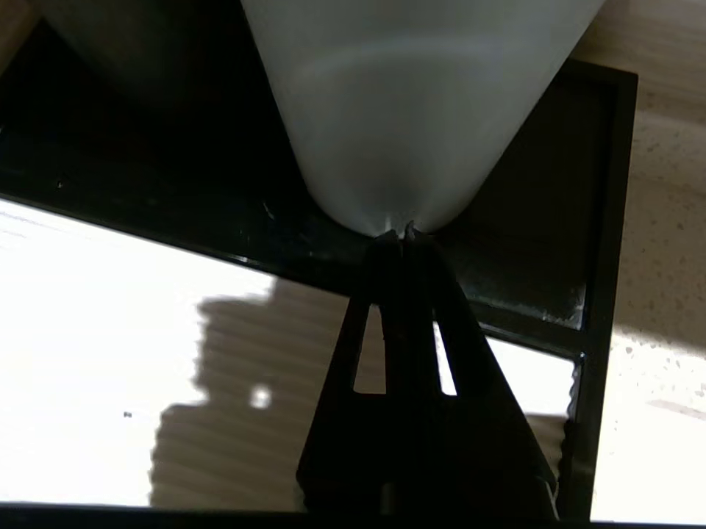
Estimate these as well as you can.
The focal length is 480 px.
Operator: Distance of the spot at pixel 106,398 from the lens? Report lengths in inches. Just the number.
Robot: 5.1
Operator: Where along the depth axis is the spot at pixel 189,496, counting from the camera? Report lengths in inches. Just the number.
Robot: 4.9
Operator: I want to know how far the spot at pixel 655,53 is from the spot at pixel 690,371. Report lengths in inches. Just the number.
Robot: 5.4
